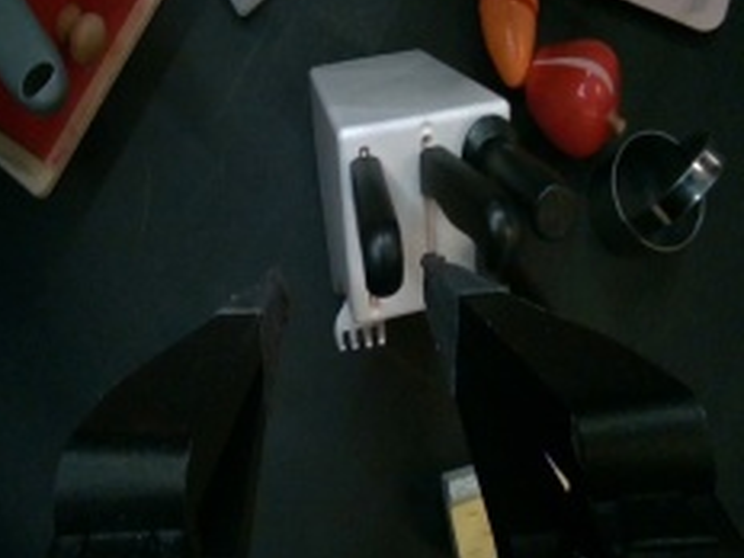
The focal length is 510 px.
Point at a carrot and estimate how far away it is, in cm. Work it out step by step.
Location: (508, 1)
Opposite edges: (482, 11), (537, 11)
Size in the image = 537 - 482 = 55 px
Real size ≈ 3.2 cm
Depth = focal length * real size / size in the image = 510 * 3.2 / 55 = 29.7 cm
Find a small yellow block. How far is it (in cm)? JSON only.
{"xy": [466, 508], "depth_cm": 25.2}
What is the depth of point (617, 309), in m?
0.292
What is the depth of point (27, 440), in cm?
28.1
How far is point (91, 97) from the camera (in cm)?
30.3
